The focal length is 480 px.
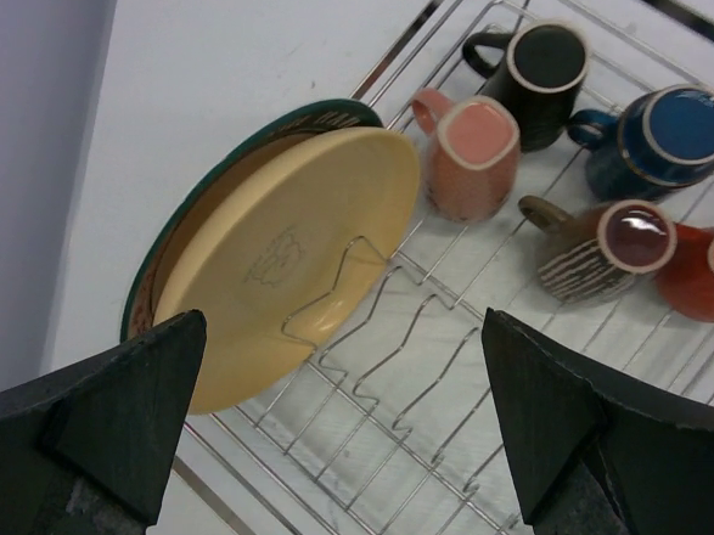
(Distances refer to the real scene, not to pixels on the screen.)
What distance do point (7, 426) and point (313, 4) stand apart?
440mm

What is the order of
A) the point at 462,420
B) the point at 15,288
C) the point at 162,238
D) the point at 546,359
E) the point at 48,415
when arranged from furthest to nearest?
the point at 15,288
the point at 462,420
the point at 162,238
the point at 546,359
the point at 48,415

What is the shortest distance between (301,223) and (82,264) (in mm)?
259

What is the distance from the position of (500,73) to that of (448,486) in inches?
11.52

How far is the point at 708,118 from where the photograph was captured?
0.266 meters

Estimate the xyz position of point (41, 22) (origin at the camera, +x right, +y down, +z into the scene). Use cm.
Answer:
(-27.9, -21.7, 41.9)

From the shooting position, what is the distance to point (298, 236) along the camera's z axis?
0.279m

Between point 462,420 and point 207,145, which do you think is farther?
point 207,145

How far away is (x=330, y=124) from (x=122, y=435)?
184mm

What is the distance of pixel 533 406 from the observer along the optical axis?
0.106m

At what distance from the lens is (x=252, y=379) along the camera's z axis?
31.7cm

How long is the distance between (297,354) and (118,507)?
0.824 ft

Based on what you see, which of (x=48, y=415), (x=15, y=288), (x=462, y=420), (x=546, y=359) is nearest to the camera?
(x=48, y=415)

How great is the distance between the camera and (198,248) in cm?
19.5

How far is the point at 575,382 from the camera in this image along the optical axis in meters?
0.087

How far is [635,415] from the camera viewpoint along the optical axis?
0.070 m

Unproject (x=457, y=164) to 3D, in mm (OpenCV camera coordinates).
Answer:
(58, -59, 273)

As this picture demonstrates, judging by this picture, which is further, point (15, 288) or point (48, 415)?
point (15, 288)

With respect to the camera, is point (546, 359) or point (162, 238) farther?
point (162, 238)

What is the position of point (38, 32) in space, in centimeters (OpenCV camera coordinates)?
(-28.1, -20.7, 41.7)

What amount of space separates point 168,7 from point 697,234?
47.7 centimetres

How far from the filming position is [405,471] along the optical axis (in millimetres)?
359

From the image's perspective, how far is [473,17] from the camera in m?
0.402
